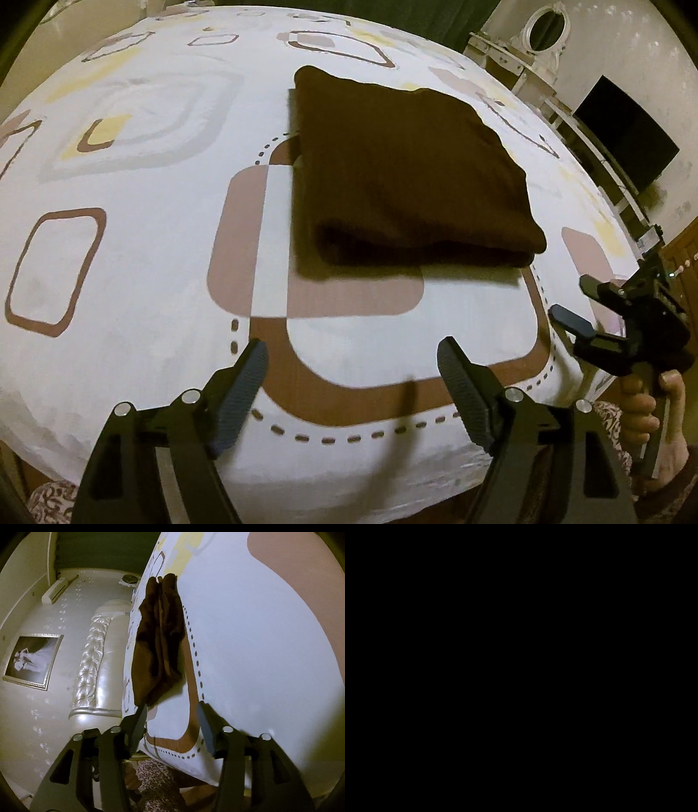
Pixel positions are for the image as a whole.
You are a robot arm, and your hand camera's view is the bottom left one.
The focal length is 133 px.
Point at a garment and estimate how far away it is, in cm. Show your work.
Location: (159, 640)
Opposite edges: (135, 639), (180, 642)
Size in the image = √((180 − 135)² + (642 − 639)²) = 45 px
True size ≈ 6.2 cm
Distance = focal length × true size ÷ size in the image = 133 × 6.2 ÷ 45 = 18.3 cm
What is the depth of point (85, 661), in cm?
120.8
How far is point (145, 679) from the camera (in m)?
0.187
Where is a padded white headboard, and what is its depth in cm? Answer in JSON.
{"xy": [94, 661], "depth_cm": 121.0}
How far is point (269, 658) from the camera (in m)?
0.066
